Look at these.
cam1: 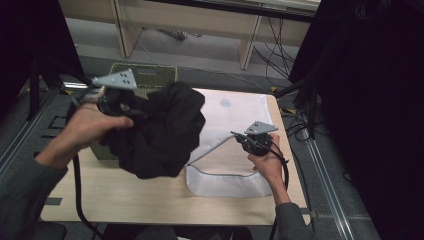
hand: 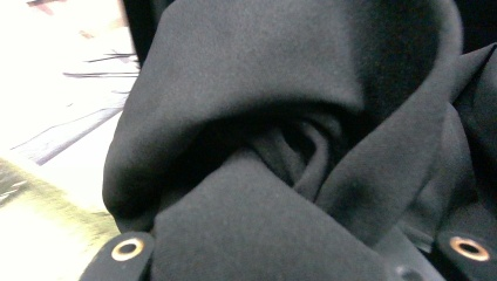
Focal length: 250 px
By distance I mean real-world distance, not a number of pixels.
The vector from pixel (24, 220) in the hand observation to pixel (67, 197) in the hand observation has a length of 6 cm.
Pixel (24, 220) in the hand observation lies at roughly 38 cm from the camera.
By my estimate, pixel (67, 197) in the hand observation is 42 cm from the camera.
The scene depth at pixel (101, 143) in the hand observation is 51 cm.
